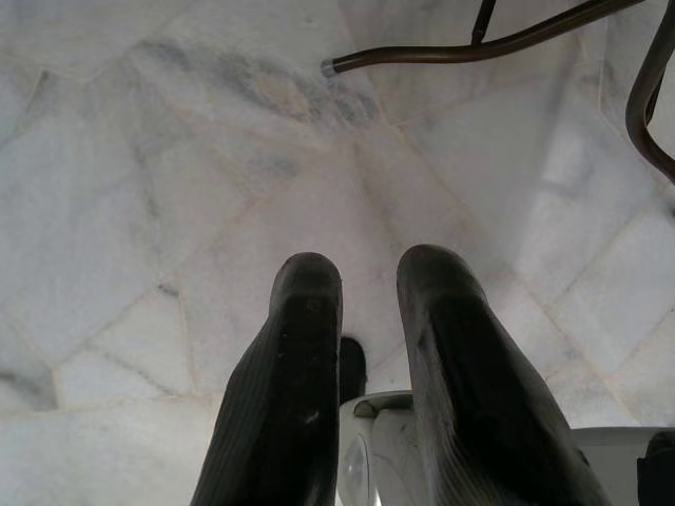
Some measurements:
1. How far back from the lens is point [636, 413]?
Roughly 65.9cm.
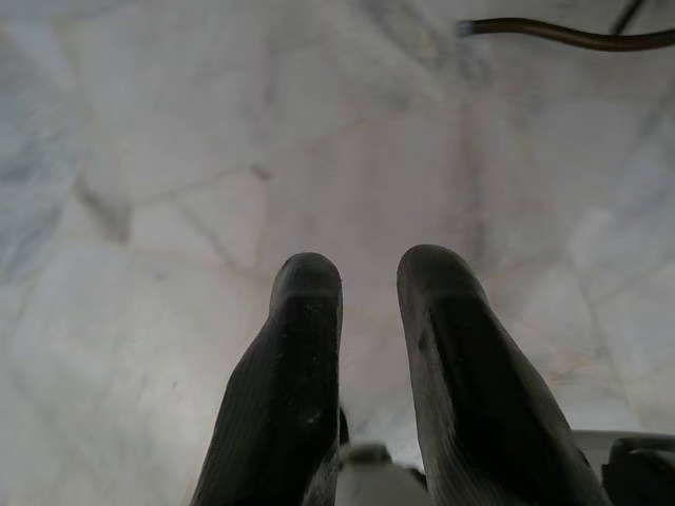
2. How far back from the lens is point [30, 363]?
Roughly 60.0cm.
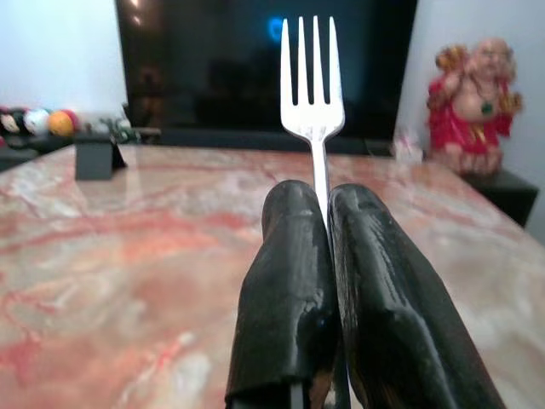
3. How far back from the lens is point [496, 233]?
Roughly 43.6cm.
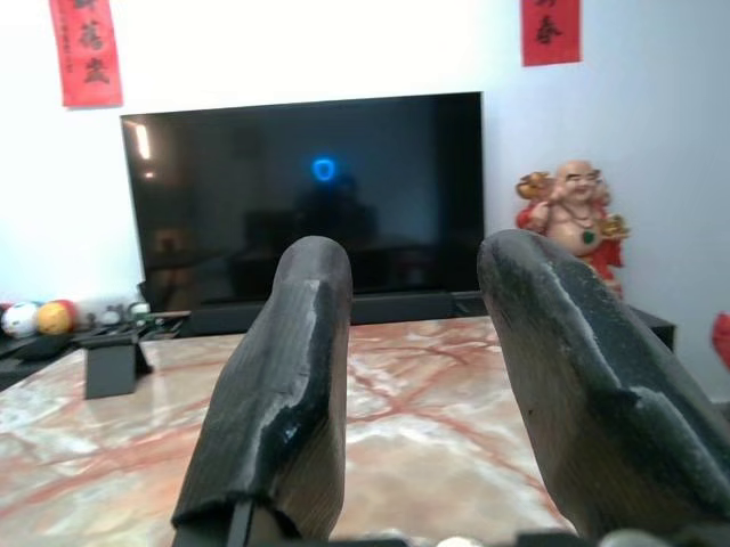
4. How far back from the lens is point [465, 335]?
Roughly 71.0cm.
